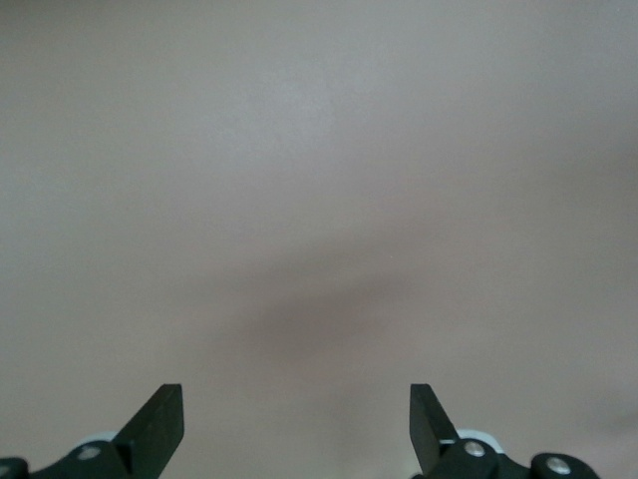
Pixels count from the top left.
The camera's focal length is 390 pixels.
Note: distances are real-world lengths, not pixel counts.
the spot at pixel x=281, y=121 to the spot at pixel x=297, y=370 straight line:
37.7 cm
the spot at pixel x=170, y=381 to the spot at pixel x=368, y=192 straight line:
42.2 cm
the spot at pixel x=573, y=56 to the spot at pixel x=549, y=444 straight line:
61.7 cm
